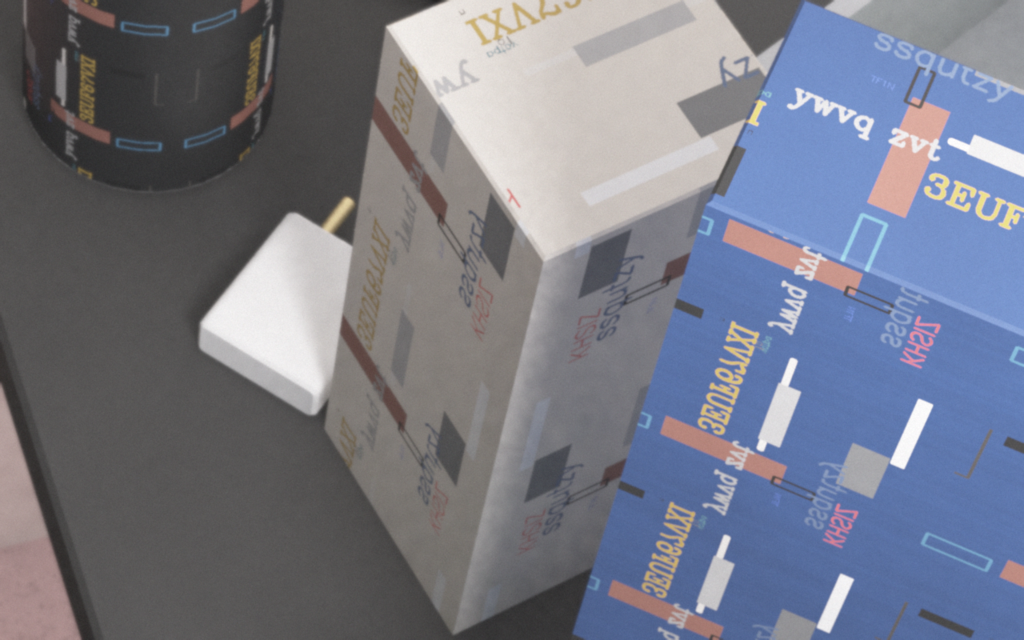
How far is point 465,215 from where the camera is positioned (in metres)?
0.823

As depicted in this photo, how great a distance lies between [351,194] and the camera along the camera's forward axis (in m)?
1.028

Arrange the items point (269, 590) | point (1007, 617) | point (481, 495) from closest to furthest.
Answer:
point (1007, 617) < point (481, 495) < point (269, 590)

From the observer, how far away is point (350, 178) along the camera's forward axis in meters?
1.031

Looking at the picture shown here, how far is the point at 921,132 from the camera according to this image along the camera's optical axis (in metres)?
0.667

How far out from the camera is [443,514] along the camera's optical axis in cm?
92.4

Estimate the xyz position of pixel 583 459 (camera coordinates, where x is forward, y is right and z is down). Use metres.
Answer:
(0.903, 0.019, 0.036)

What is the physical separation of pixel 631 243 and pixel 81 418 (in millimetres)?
230

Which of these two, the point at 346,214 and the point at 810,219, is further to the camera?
the point at 346,214

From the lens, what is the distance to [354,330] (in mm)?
928

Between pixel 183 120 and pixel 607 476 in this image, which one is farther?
pixel 183 120

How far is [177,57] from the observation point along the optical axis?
3.141ft

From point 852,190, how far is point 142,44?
1.115ft

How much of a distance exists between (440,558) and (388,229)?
11.0cm

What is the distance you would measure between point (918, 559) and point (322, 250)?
0.315 m

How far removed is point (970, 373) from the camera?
26.10 inches

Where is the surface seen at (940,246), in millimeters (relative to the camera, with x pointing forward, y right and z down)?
(654, 80, -14)

